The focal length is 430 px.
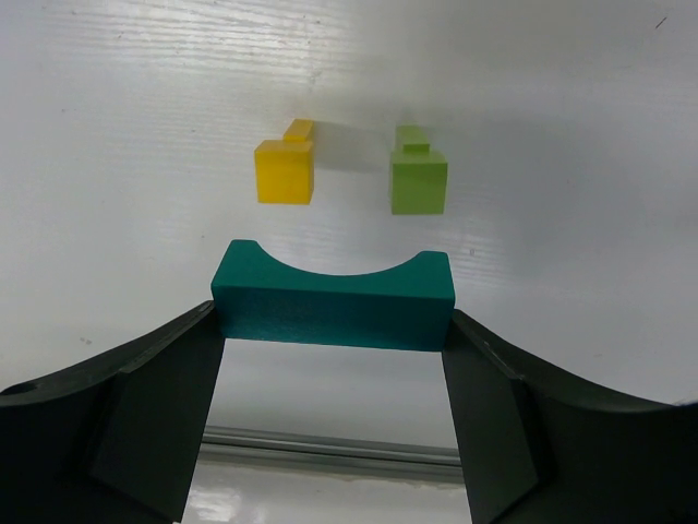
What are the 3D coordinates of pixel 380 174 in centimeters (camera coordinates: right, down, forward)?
(2.0, -5.8, 27.1)

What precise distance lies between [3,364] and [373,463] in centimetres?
33.0

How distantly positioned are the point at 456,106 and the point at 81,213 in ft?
0.837

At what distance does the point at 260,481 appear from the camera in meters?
0.405

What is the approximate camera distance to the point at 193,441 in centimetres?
11.9

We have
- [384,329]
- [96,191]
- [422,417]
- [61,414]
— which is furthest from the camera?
[422,417]

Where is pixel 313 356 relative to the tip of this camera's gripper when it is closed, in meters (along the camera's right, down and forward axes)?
(-0.022, 0.055, 0.191)

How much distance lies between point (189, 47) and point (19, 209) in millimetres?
167

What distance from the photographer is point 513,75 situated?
0.791 feet

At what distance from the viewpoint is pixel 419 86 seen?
246 millimetres

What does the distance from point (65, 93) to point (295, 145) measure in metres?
0.159

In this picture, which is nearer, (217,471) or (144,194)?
(144,194)

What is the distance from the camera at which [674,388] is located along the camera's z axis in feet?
1.130

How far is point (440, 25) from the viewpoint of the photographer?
231 mm

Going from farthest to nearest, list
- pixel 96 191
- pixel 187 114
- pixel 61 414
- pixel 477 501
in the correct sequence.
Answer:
1. pixel 96 191
2. pixel 187 114
3. pixel 477 501
4. pixel 61 414

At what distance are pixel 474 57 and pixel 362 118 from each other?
7.1 cm

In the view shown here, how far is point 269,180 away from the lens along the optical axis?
0.652ft

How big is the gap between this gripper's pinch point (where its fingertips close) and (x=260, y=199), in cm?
8.1

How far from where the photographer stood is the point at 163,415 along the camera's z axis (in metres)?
0.100

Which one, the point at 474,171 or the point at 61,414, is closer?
the point at 61,414

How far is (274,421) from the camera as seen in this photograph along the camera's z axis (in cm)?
37.8

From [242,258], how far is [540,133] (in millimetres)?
203

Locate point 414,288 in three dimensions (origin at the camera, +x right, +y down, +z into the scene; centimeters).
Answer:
(2.1, 0.7, 13.5)

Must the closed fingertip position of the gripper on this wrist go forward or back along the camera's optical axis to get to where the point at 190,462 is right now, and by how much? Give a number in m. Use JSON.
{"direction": "back", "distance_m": 0.033}

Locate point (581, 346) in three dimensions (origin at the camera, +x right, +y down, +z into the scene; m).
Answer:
(0.179, 0.062, 0.328)

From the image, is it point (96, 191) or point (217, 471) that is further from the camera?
point (217, 471)

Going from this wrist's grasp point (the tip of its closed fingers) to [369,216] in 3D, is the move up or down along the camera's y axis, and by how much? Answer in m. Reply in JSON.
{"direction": "up", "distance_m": 0.049}
